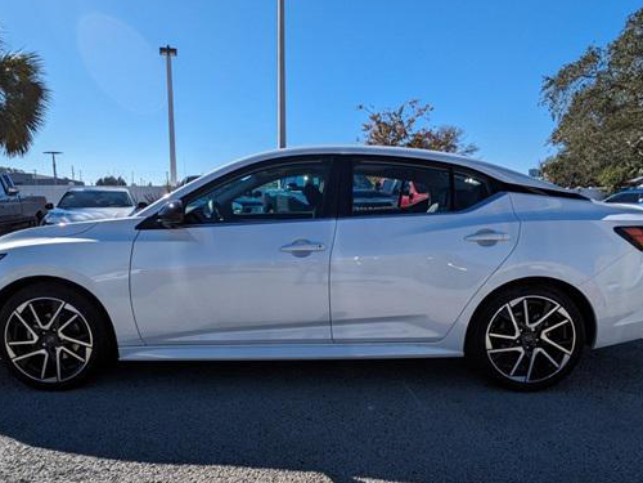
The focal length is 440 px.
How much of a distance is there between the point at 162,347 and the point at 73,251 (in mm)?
849

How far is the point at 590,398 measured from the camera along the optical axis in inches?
117

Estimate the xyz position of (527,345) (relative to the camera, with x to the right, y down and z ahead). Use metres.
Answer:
(1.38, 0.70, 3.01)

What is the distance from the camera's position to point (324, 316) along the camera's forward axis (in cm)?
288

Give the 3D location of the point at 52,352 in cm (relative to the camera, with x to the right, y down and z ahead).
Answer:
(-182, 75, 289)

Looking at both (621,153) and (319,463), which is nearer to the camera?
(319,463)

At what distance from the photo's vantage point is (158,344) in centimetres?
289

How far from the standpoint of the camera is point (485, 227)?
294 centimetres

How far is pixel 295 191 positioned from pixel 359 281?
76 centimetres

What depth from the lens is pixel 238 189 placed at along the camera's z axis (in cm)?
300

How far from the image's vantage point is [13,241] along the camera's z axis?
2.95 m

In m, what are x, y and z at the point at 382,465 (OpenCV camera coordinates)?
(0.31, 1.14, 2.24)

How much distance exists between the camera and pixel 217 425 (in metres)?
2.55

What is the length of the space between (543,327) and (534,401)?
482 mm

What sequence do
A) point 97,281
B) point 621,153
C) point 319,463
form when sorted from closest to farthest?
point 319,463 → point 97,281 → point 621,153

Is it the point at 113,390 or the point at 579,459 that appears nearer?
the point at 579,459

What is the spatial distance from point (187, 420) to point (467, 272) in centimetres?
198

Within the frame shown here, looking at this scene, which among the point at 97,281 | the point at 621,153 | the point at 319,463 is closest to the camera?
the point at 319,463

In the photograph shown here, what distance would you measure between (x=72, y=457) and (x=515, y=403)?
2.63 m

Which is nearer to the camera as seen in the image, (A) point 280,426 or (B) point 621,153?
(A) point 280,426

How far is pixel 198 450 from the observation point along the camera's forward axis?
7.62 feet

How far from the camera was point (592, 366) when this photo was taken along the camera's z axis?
3522mm

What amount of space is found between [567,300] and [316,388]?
1.78 metres
